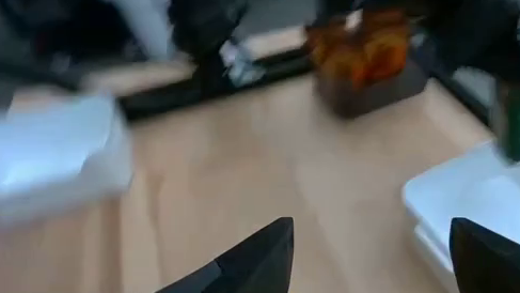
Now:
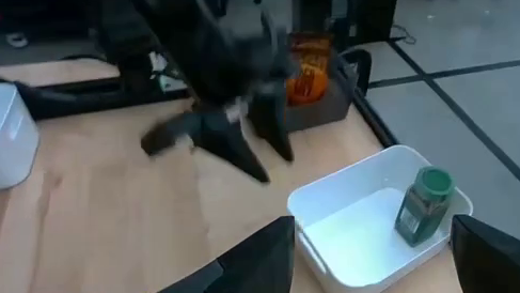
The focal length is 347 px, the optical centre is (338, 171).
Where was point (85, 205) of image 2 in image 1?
[193, 202]
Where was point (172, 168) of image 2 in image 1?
[266, 158]
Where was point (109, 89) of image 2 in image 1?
[186, 88]
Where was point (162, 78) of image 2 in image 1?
[235, 71]
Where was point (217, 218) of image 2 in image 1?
[324, 203]
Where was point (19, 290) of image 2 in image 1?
[155, 287]
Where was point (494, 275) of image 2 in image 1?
on the gripper
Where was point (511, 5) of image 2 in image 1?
out of view
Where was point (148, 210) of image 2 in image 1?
[254, 201]
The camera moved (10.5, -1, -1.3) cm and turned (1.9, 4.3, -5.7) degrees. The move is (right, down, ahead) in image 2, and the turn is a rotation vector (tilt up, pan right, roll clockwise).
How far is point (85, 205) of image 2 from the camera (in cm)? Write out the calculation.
Same point in image 1: (193, 202)
Lens distortion: small
Without the rotation = (193, 202) rotated by (-1.9, -4.3, 5.7) degrees = (158, 198)
Disparity in x = 158 − 85 = 73 px
Pixels from centre = 158 − 338 = -180 px
Depth = (focal length × move right − pixels from centre × move ahead) / disparity = (347 × 10.5 − (-180) × (-1.3)) / 73 = (3643.5 − 234) / 73 = 3409.5 / 73 = 46.7 cm
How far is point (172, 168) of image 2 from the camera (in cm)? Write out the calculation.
Same point in image 1: (266, 158)
Lens distortion: small
Without the rotation = (266, 158) rotated by (-1.9, -4.3, 5.7) degrees = (240, 161)
Disparity in x = 240 − 172 = 68 px
Pixels from centre = 240 − 338 = -98 px
Depth = (focal length × move right − pixels from centre × move ahead) / disparity = (347 × 10.5 − (-98) × (-1.3)) / 68 = (3643.5 − 127.4) / 68 = 3516.1 / 68 = 51.7 cm
